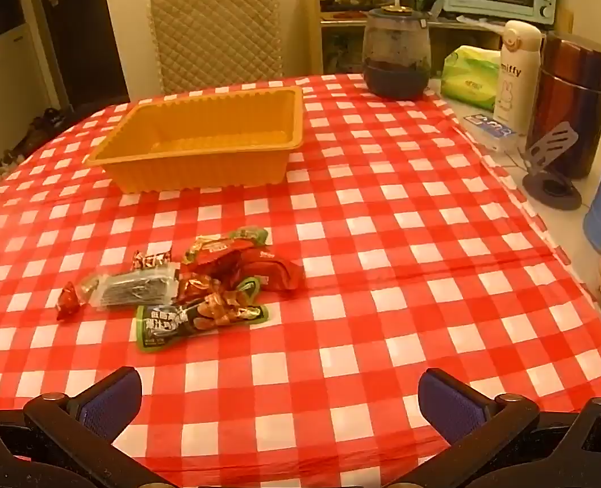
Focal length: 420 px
camera-to-flask at (576, 104) distance:
46.1 cm
camera-to-pixel (92, 0) distance:
255.1 cm
camera-to-pixel (564, 165) distance:
50.8 cm
camera-to-pixel (500, 78) distance:
59.8 cm
camera-to-pixel (241, 160) distance:
49.0 cm
